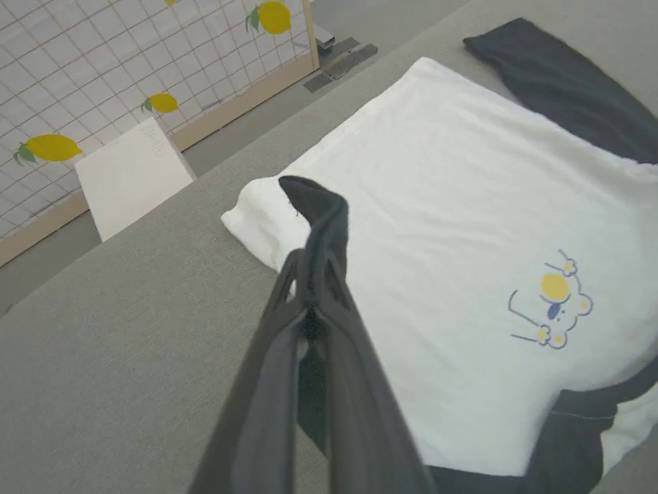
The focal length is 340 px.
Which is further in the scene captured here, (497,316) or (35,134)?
(35,134)

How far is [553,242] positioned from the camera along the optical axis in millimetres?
323

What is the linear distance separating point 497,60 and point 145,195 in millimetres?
671

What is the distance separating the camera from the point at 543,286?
1.016 feet

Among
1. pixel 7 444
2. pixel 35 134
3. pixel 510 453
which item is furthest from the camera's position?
pixel 35 134

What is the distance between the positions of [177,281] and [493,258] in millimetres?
316

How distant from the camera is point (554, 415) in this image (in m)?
0.270

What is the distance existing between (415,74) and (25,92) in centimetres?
72.8

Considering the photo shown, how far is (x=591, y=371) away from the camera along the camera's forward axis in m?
0.286

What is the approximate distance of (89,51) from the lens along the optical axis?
1.981 ft

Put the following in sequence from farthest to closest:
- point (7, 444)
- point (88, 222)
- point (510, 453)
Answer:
point (88, 222) > point (7, 444) > point (510, 453)

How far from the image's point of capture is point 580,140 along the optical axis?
35.1cm

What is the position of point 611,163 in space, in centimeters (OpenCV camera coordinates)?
(27.2, -8.1, 33.8)

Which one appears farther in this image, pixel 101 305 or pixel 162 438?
pixel 101 305

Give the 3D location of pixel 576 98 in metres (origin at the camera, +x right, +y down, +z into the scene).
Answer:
(0.272, -0.164, 0.381)

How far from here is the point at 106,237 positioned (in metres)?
0.653

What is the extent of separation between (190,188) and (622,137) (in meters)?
0.480

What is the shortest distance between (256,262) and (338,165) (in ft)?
0.470

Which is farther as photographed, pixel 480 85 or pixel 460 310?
pixel 480 85

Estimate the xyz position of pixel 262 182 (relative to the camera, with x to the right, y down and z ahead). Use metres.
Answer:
(-0.075, -0.071, 0.365)

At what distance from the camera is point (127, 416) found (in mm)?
301

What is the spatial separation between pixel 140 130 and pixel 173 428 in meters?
0.728

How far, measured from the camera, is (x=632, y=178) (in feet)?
1.093
